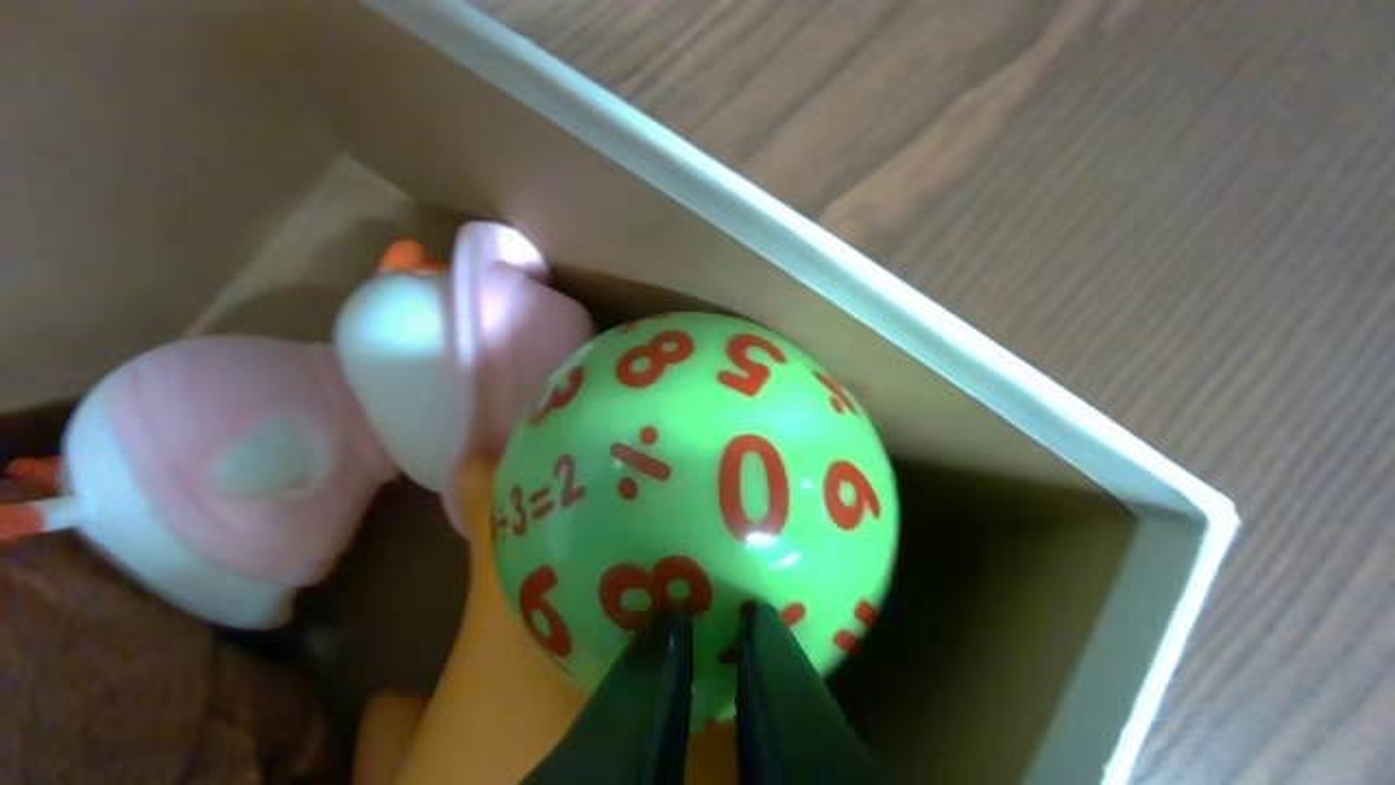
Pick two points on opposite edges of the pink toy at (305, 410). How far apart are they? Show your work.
Actual size: about 8.8 cm
Opposite edges: (117, 561), (521, 239)
Size in the image = sqrt((521 - 117)^2 + (561 - 239)^2) = 517 px
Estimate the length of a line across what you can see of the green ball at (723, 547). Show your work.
Actual size: about 5.6 cm
Opposite edges: (553, 378), (837, 661)
Size in the image = sqrt((837 - 553)^2 + (661 - 378)^2) = 401 px
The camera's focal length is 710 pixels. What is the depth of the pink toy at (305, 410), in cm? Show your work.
Distance = focal length * actual size / size in the image = 710 * 8.8 / 517 = 12.1 cm
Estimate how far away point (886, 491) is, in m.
0.100
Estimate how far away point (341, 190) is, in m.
0.187
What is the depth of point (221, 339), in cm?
13.0
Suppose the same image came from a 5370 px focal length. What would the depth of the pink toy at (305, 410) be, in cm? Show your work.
Distance = focal length * actual size / size in the image = 5370 * 8.8 / 517 = 91.4 cm
